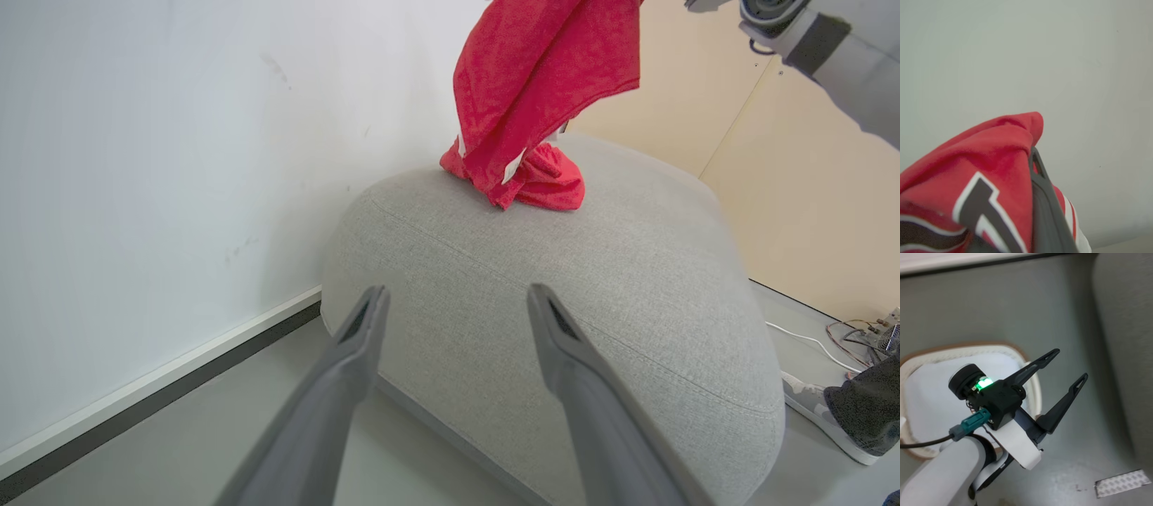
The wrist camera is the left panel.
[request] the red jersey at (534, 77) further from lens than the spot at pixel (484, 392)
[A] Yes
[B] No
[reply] [B]
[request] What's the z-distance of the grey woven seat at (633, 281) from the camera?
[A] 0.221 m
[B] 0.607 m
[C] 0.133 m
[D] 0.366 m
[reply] [D]
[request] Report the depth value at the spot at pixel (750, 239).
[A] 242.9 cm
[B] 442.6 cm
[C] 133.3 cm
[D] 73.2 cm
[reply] [C]
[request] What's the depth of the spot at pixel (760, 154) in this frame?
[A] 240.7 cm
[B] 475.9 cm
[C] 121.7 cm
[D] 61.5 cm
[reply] [C]
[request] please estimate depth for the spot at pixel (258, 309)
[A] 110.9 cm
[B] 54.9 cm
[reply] [B]
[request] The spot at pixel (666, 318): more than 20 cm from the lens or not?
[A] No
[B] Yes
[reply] [B]
